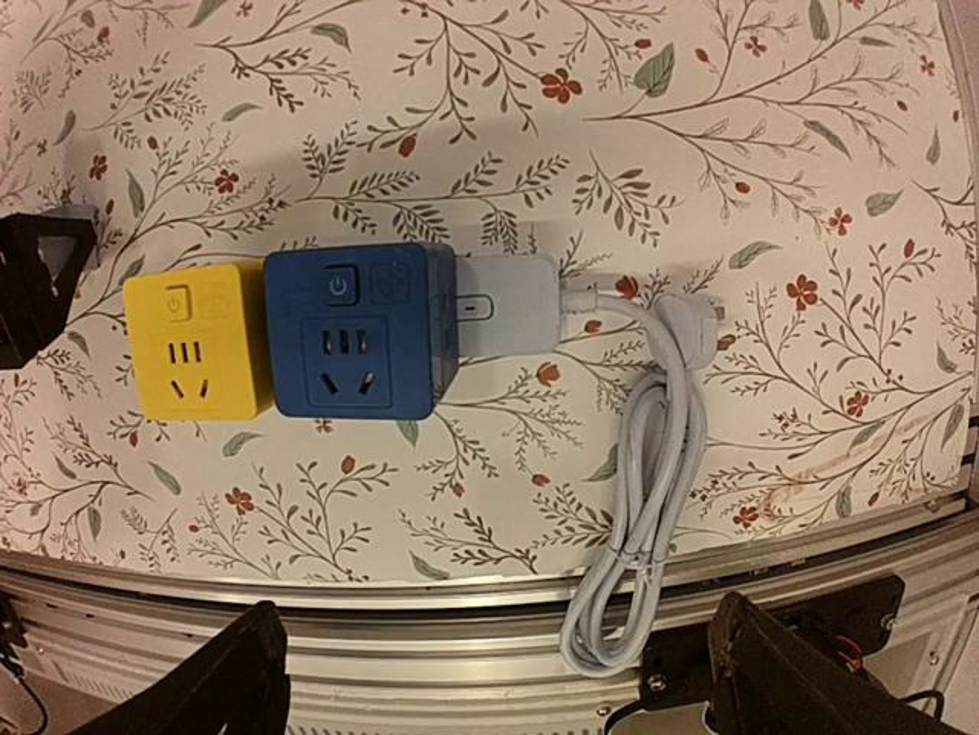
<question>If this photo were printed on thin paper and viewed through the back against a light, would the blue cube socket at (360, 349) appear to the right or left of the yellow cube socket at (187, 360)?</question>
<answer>left</answer>
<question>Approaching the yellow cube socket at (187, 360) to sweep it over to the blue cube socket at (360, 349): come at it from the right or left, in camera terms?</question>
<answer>left</answer>
